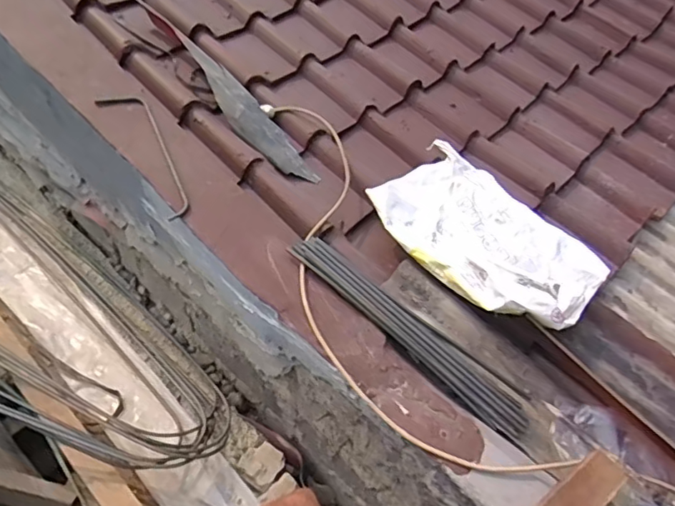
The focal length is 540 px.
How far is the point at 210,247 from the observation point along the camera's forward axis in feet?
3.378

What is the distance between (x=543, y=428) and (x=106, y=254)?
1.361 m

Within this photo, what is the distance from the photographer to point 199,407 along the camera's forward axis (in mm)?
1357

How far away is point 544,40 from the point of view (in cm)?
182.7

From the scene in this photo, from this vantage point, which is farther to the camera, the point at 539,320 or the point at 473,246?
the point at 473,246

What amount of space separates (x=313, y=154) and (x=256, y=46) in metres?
0.409

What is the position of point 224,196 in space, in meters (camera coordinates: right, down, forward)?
(-0.226, -0.113, 1.084)

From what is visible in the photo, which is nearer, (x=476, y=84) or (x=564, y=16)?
(x=476, y=84)

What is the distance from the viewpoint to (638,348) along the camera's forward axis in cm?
115.0

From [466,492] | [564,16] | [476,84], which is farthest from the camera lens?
[564,16]

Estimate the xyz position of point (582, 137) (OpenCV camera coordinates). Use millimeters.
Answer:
(693, -327, 1539)

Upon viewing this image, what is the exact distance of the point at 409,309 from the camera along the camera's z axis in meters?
1.039

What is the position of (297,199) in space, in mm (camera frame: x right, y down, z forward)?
(-89, -118, 1202)

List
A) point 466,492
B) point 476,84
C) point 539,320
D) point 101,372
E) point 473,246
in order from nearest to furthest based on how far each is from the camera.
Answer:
point 466,492
point 539,320
point 473,246
point 101,372
point 476,84

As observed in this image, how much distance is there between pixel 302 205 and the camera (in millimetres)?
1192

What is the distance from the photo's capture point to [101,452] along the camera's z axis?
1179mm

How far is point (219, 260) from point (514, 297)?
0.545 metres

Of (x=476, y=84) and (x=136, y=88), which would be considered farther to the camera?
(x=476, y=84)

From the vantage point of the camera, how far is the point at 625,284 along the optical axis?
128.6 centimetres

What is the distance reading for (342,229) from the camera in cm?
118.3

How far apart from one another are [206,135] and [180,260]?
29.6 centimetres

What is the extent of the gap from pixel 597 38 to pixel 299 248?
1.498 meters

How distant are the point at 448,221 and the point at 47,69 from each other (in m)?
0.940
